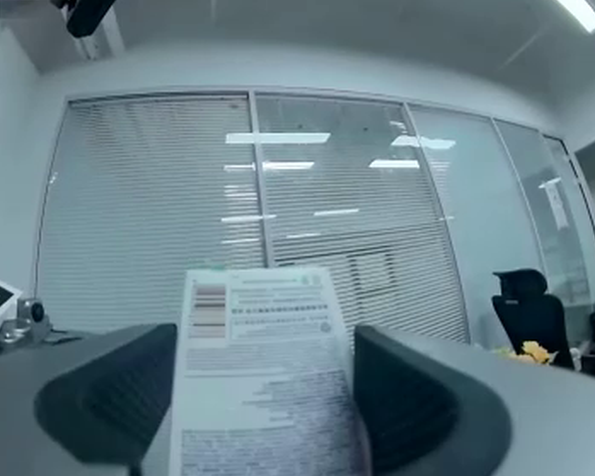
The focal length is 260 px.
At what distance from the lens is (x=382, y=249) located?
1.368 meters

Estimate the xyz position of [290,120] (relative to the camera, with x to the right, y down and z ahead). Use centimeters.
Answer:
(-2.7, -66.4, 136.3)

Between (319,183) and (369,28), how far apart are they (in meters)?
1.664

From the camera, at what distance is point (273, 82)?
4.551 ft

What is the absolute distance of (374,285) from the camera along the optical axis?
1309 mm

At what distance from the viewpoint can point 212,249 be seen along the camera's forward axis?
1.096 m

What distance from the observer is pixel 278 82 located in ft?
4.586

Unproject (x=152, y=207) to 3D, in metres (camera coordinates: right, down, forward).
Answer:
(-0.656, -0.128, 1.048)

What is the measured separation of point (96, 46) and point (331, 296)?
6.382ft

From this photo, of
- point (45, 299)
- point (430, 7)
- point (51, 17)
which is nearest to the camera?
point (45, 299)

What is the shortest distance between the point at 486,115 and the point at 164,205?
2749 mm

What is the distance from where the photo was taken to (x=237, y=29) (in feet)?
4.569

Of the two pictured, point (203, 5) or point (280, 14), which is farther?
point (280, 14)

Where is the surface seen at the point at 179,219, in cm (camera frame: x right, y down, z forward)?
(-52.7, -7.6, 107.8)

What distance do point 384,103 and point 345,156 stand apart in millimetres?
613

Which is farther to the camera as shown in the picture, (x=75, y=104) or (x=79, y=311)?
(x=75, y=104)

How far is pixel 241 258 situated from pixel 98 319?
68.3 cm

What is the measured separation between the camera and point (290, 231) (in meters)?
1.227

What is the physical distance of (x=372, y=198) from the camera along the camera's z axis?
1.414 metres

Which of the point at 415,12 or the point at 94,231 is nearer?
the point at 94,231

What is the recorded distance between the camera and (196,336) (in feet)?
0.328

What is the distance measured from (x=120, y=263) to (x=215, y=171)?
0.616 meters

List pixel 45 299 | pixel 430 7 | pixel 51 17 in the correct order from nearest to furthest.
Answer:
1. pixel 45 299
2. pixel 51 17
3. pixel 430 7
